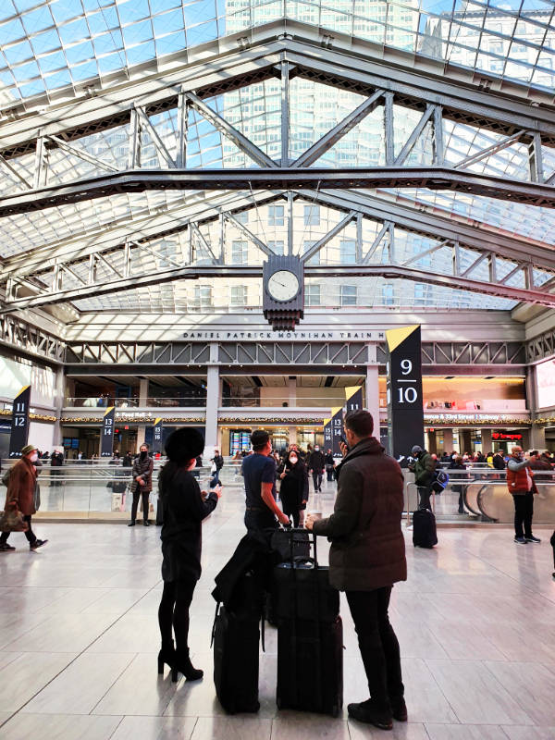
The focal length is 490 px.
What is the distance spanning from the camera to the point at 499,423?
36938 mm

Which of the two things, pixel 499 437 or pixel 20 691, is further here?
pixel 499 437

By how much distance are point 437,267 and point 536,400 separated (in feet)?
41.9

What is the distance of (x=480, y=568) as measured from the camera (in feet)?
23.4

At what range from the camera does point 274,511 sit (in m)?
4.81

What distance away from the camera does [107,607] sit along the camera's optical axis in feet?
17.1

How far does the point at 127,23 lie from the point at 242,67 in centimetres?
337

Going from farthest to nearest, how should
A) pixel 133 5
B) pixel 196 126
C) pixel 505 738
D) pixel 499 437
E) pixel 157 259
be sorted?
1. pixel 499 437
2. pixel 157 259
3. pixel 196 126
4. pixel 133 5
5. pixel 505 738

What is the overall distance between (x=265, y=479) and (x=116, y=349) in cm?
3698

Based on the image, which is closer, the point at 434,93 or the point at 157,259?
the point at 434,93

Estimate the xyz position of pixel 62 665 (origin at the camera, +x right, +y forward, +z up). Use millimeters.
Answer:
(-1644, 3766, -2260)

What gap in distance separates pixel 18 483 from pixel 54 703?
17.1 ft

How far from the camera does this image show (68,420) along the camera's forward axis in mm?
39062

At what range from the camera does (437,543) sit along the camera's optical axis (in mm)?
9180

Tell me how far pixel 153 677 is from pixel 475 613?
333cm

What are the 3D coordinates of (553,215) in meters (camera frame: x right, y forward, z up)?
(11.70, 20.88, 6.53)

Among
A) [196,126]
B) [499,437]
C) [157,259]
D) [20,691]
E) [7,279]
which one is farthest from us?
[499,437]

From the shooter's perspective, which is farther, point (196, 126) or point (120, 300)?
point (120, 300)

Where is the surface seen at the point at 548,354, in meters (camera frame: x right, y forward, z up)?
(18.51, 33.69, 1.04)

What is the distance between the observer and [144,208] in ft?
81.3

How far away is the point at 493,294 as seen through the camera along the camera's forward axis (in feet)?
72.6

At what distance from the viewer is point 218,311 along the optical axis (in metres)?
38.1

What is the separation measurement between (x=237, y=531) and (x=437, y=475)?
4.31 metres
